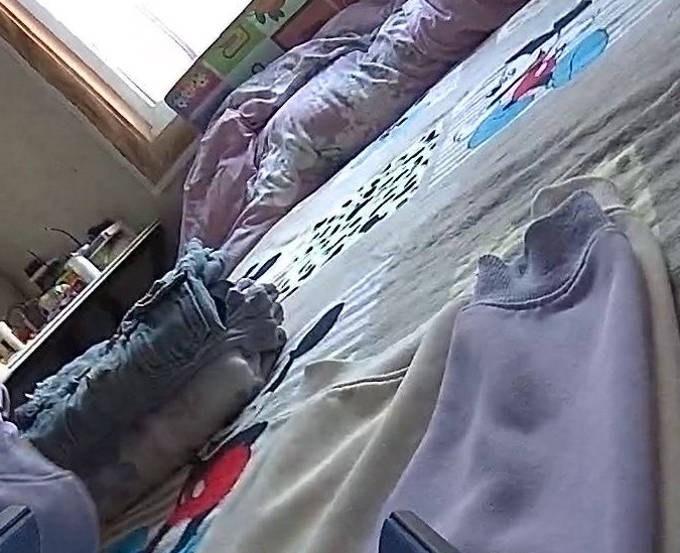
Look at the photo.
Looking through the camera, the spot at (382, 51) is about 58 in away.
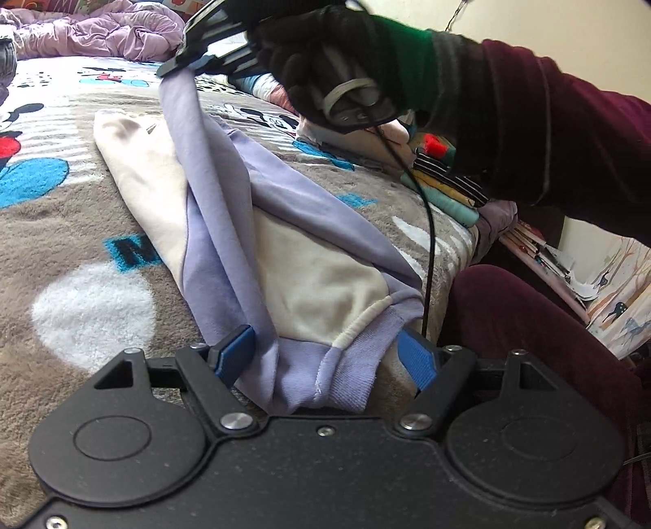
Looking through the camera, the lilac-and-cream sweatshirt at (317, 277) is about 9 in away.
